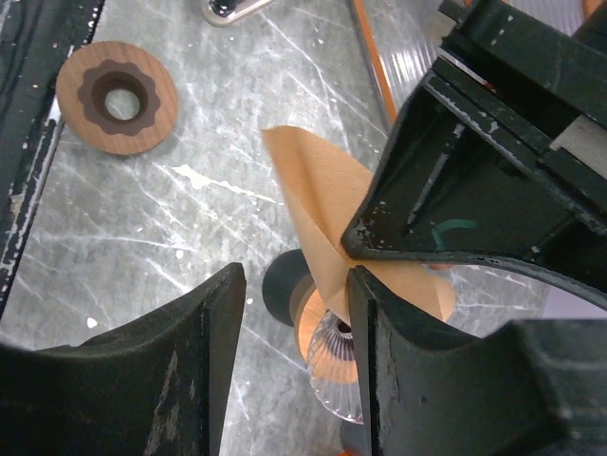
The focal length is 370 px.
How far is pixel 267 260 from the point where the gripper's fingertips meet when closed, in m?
0.285

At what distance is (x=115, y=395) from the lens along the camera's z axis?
0.053 meters

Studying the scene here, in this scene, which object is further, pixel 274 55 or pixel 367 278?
pixel 274 55

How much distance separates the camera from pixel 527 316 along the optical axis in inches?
25.08

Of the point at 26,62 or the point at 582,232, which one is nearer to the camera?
the point at 582,232

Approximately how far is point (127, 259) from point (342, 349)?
231mm

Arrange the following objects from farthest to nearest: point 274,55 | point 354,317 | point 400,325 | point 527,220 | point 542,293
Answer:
point 542,293 > point 274,55 > point 354,317 > point 527,220 > point 400,325

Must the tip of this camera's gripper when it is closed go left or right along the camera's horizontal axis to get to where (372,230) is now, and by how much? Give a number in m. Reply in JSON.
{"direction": "right", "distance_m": 0.029}

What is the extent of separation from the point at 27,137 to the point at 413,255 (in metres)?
0.366

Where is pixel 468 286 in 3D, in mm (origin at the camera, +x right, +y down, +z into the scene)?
(232, 90, 548)

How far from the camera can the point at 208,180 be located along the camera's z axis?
397 mm

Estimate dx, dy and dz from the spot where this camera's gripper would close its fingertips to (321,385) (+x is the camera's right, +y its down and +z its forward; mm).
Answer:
(12, 105, 134)

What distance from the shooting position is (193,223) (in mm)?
395

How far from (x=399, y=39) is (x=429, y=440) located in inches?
19.51

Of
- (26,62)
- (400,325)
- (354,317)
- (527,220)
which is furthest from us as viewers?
(26,62)

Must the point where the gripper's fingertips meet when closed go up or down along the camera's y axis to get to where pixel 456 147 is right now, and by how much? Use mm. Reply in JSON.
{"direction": "up", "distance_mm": 41}

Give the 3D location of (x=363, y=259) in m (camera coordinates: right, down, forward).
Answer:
(0.023, 0.015, 0.162)

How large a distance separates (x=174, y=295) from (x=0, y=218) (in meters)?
0.170

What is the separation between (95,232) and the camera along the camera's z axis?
0.362m

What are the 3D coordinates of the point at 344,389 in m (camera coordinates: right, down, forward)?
(0.027, 0.131, 0.298)

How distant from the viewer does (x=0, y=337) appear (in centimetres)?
34.1

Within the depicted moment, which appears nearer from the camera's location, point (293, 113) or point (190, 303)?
point (190, 303)

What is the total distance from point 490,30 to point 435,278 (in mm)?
86

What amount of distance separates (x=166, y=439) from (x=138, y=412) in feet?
0.059

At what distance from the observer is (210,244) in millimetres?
404

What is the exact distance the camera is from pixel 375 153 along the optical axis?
0.468 meters

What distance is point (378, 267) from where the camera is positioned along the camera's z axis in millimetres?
158
